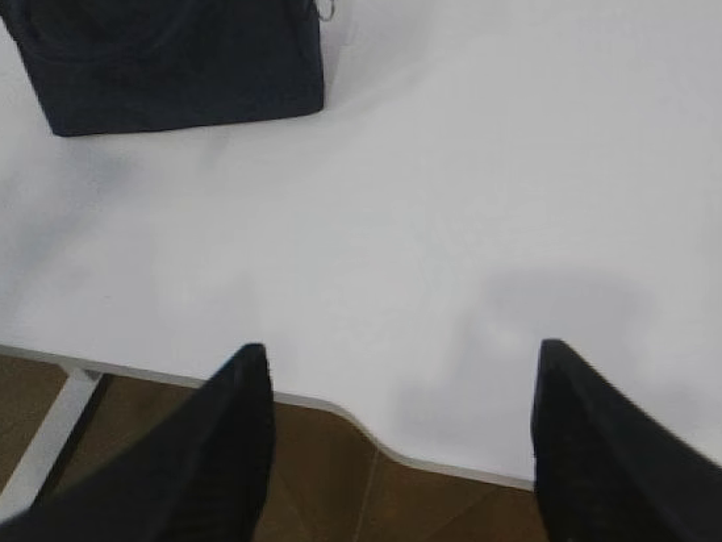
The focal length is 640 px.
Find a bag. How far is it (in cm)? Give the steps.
Pixel: (134, 45)
Opposite edges: (19, 48), (318, 48)
Apparent size = 318 - 19 = 299 px
Real size ≈ 21.8 cm
Distance from the camera = focal length * real size / apparent size = 640 * 21.8 / 299 = 46.7 cm
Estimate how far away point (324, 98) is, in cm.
55.3
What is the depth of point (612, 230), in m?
0.461
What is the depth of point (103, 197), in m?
0.510
